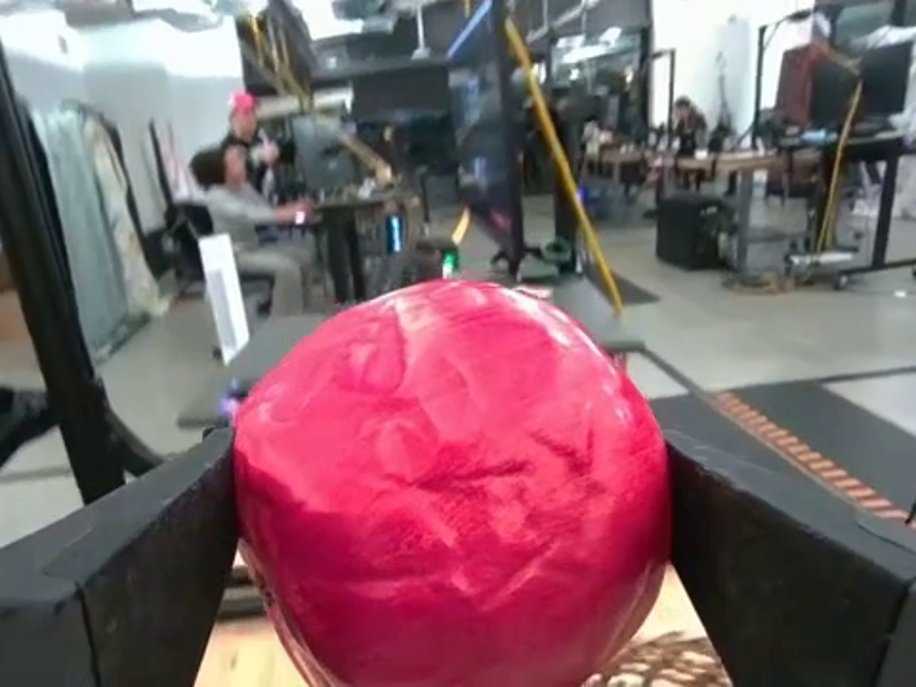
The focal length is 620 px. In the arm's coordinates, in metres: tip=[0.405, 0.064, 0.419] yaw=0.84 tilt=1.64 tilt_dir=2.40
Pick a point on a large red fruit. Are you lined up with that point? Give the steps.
Large red fruit: pixel (449, 476)
Spot straight below the gripper: (456, 453)
Offset right in the picture ~ -0.002 m
Offset up in the picture ~ -0.025 m
Picture right, in the arm's axes = (cos(yaw), sin(yaw)) = (cos(0.84), sin(0.84)) = (0.667, 0.745)
Picture up, in the arm's axes = (-sin(yaw), cos(yaw)) = (-0.745, 0.667)
Move = offset right * picture right + offset up * picture up = -0.002 * (0.667, 0.745) + (-0.025) * (-0.745, 0.667) = (0.017, -0.018) m
Goal = tip + move = (0.405, 0.064) + (0.017, -0.018) = (0.422, 0.046) m
Distance to move = sqrt(0.017**2 + (-0.018)**2) = 0.025 m
Lined up (within 0.02 m)? 0.025 >= 0.02, so no
